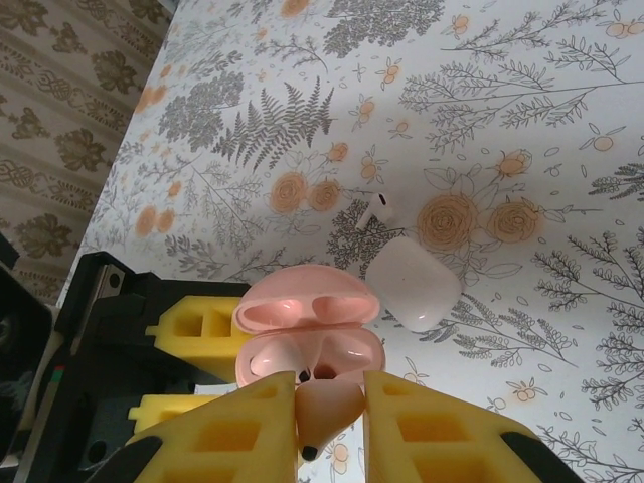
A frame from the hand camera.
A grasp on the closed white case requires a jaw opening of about 6 centimetres.
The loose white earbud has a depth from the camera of 28 centimetres.
